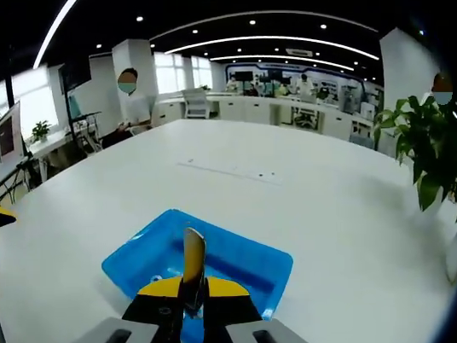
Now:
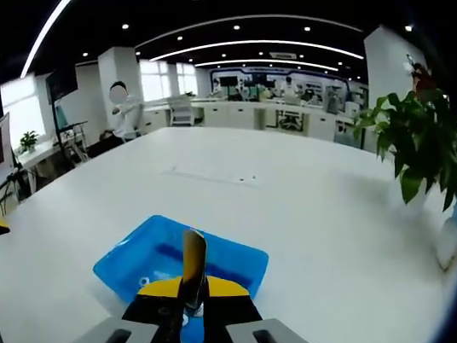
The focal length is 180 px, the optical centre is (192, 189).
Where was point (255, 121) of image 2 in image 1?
[270, 117]
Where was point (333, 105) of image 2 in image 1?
[349, 105]
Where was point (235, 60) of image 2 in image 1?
[251, 55]
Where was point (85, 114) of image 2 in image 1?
[99, 105]
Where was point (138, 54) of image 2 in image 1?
[153, 46]
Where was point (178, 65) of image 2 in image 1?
[193, 58]
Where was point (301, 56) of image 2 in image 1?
[317, 54]
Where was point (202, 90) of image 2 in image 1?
[217, 84]
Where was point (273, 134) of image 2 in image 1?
[288, 131]
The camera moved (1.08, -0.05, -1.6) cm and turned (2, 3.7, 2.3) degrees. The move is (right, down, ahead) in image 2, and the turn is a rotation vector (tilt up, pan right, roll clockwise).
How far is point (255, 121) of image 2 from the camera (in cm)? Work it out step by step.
In image 1: (270, 117)
Lens distortion: too large to triangulate
Depth ~ 233.0 cm
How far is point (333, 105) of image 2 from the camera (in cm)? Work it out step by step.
In image 1: (349, 105)
Lens distortion: too large to triangulate
Depth ~ 196.0 cm
